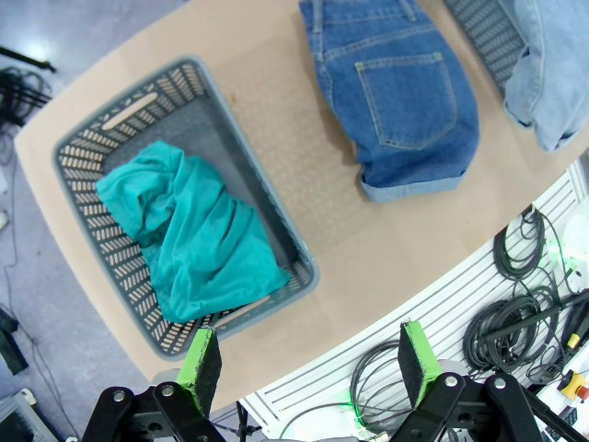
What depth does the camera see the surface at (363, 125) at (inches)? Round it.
About 16 in.
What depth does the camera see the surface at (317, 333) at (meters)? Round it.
About 0.50 m from the camera.
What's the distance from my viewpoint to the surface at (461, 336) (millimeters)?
The surface at (461, 336) sits about 683 mm away.
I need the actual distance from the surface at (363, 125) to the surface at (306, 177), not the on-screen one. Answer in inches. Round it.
About 5 in, straight-line.
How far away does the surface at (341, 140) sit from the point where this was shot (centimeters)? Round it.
Roughly 48 cm from the viewpoint.
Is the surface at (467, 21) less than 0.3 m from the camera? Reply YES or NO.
NO
